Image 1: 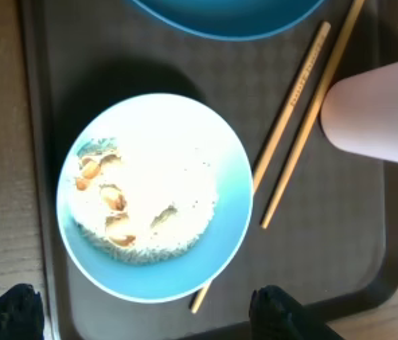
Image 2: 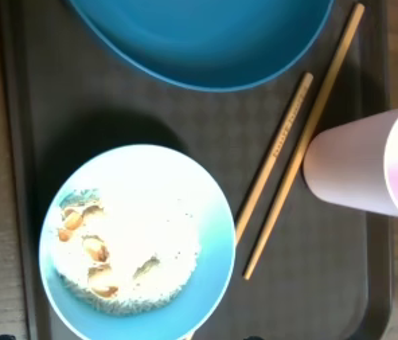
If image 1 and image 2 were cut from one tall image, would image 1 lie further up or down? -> Down.
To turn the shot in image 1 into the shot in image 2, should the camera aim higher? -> Yes.
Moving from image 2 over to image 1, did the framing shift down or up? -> Down.
